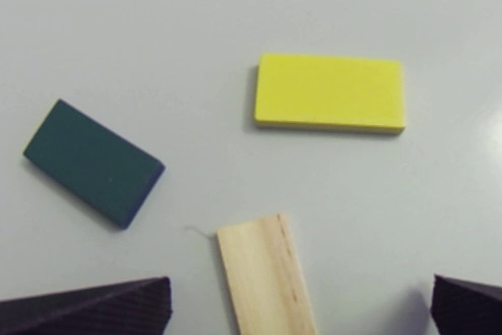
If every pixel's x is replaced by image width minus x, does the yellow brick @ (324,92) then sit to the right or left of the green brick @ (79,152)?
left

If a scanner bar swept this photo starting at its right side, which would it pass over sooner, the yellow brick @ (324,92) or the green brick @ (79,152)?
the yellow brick

